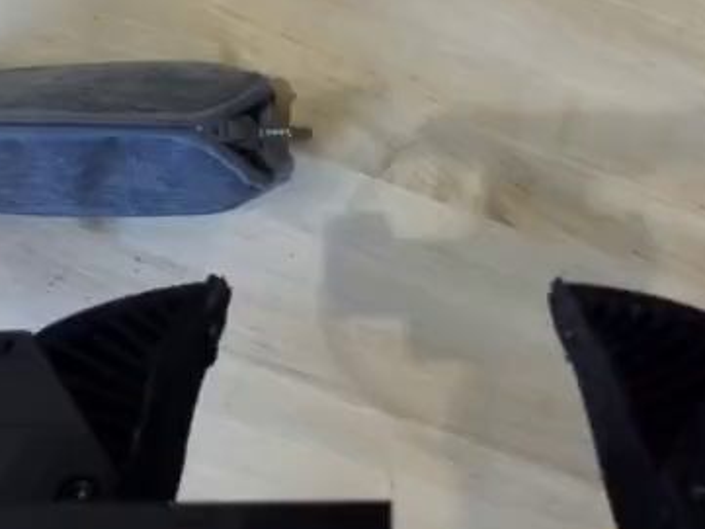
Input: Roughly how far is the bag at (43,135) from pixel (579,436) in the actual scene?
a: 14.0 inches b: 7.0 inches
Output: a
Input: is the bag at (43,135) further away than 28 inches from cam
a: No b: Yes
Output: a
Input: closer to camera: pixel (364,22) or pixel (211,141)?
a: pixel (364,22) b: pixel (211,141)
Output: b
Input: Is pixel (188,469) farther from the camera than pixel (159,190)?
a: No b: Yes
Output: b
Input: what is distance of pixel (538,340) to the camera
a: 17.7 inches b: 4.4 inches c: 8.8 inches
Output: a
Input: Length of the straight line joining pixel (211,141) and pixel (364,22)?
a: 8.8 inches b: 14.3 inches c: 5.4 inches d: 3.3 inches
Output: c
